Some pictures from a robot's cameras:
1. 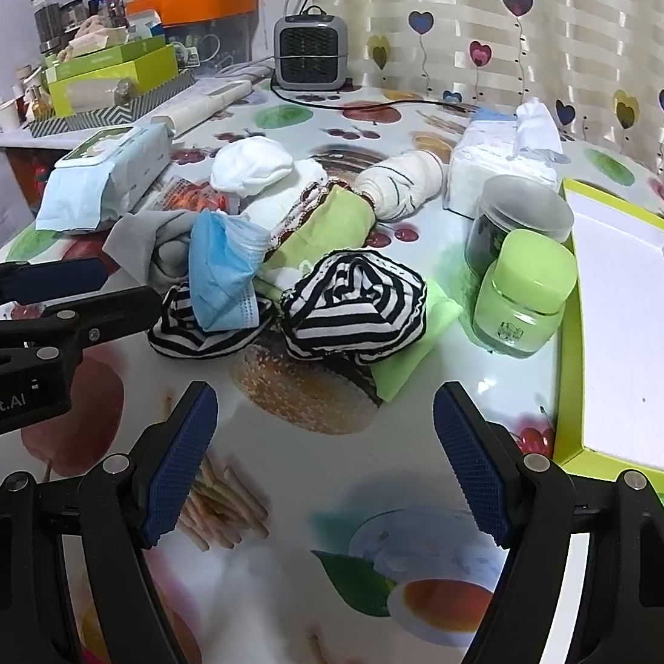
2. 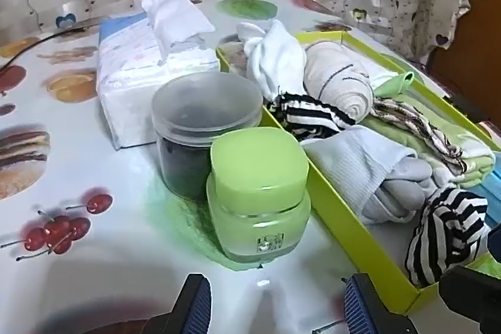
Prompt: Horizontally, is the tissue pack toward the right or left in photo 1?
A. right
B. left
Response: A.

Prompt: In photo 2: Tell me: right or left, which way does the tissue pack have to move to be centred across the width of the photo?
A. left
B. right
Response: B.

